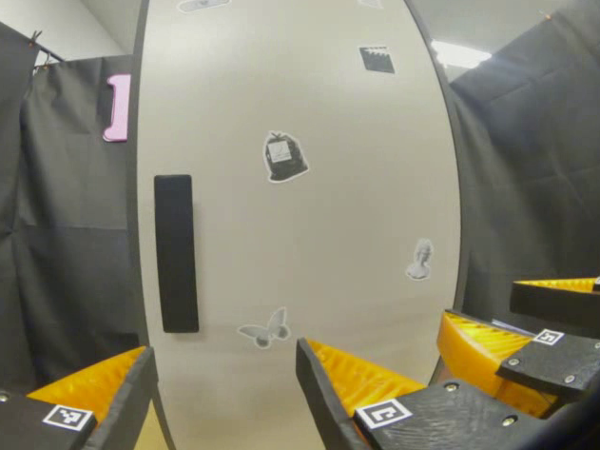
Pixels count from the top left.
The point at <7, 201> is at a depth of 64.4 centimeters.
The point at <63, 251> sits 75.7 centimeters from the camera.
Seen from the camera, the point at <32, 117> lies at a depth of 71.8 centimeters.
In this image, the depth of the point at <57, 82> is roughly 77.0 centimeters.
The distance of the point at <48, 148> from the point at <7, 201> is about 26.6 centimeters.
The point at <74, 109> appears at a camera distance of 80.5 centimeters.
